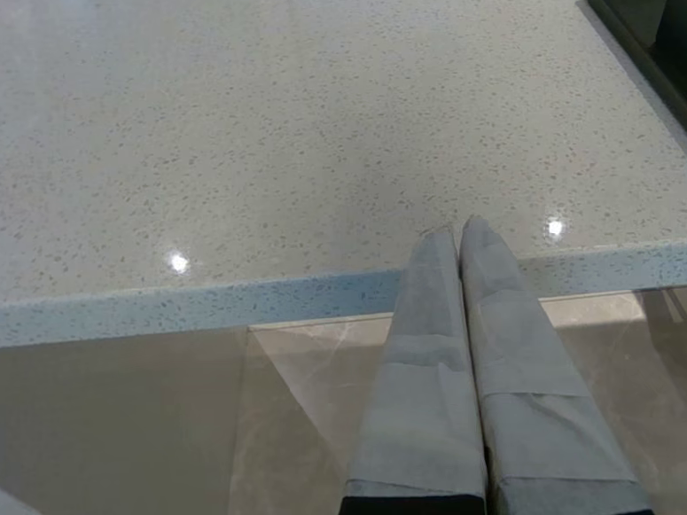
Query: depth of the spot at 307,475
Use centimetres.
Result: Roughly 118.6 centimetres.
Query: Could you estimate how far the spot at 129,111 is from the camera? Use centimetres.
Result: Roughly 45.7 centimetres.
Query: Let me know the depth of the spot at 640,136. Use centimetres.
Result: Roughly 36.8 centimetres.
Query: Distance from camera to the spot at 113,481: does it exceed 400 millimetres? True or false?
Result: True.
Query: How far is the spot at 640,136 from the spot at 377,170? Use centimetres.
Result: Roughly 17.6 centimetres.
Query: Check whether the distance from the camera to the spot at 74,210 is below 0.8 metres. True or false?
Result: True.
